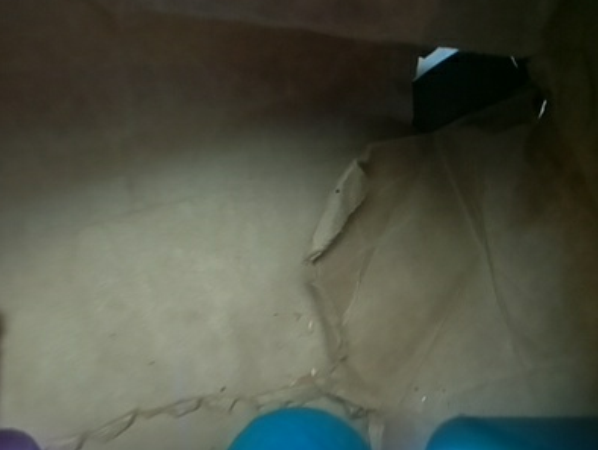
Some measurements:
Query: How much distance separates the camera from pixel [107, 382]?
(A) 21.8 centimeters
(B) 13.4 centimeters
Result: (B)
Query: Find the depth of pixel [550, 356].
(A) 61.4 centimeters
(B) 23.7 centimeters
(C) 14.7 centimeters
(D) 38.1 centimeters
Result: (C)
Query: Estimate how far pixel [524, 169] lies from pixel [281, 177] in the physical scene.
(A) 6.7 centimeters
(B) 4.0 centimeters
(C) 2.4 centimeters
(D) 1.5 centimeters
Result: (A)
